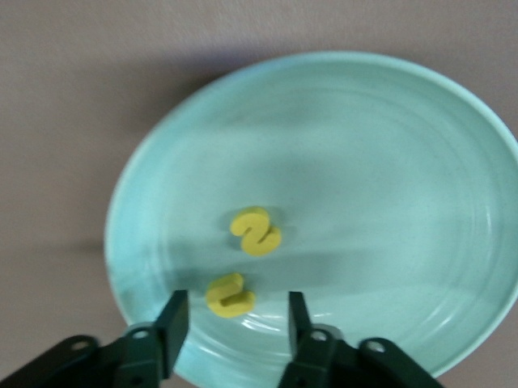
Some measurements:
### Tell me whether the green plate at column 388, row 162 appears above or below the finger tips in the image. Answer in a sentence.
In the image, the green plate at column 388, row 162 is above the finger tips.

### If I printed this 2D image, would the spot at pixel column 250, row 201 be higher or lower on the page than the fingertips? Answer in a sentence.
The spot at pixel column 250, row 201 is higher in the 2D image.

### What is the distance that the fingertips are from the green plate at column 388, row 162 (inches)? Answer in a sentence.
The gap between the jaw tips and the green plate at column 388, row 162 is about 4.1 in.

